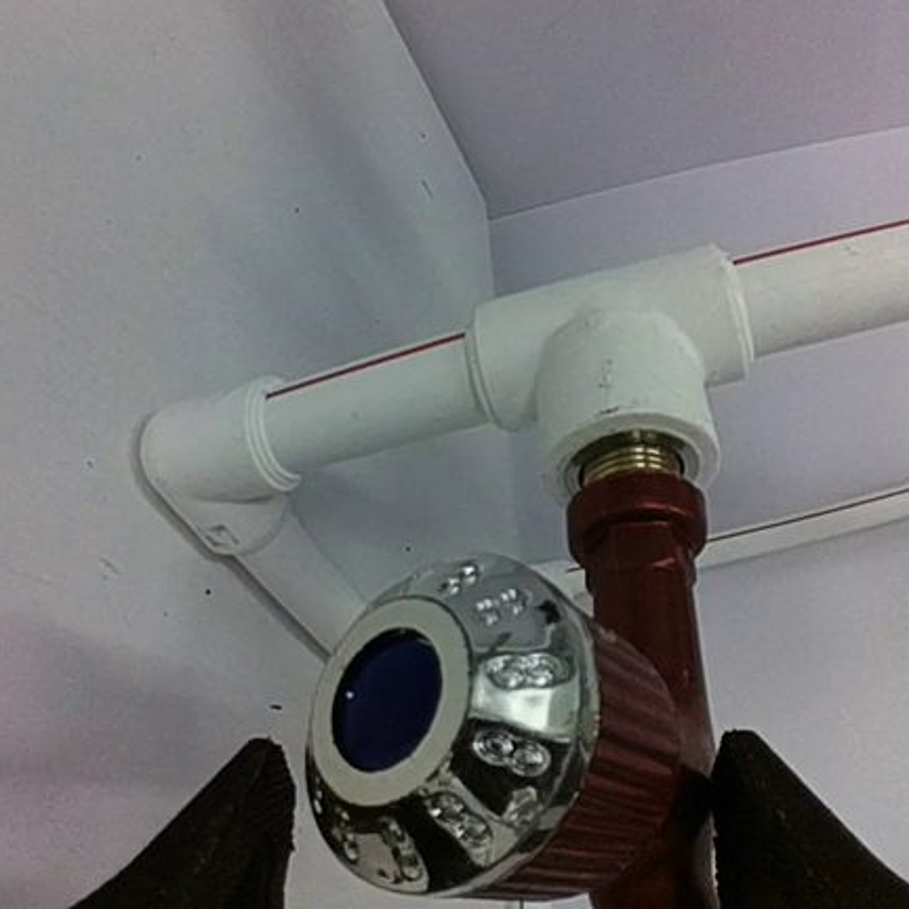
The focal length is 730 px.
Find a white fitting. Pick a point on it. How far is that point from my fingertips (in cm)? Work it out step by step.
Where the fingertips would meet: pixel (518, 767), depth ≈ 9.4 cm
White fitting: pixel (623, 371), depth ≈ 14.4 cm
Forward = object depth - fingertip depth = 14.4 - 9.4 = 5.0 cm
Right of the fingertips ≈ 2.2 cm
Down from the fingertips ≈ -5.8 cm
Distance = √(forward² + right² + down²) = √(5.0² + 2.2² + (-5.8)²) = 8.0 cm
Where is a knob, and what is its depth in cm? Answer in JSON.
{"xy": [497, 739], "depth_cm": 5.9}
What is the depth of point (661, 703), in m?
0.077
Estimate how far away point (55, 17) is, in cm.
18.7
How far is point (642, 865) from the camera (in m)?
0.084
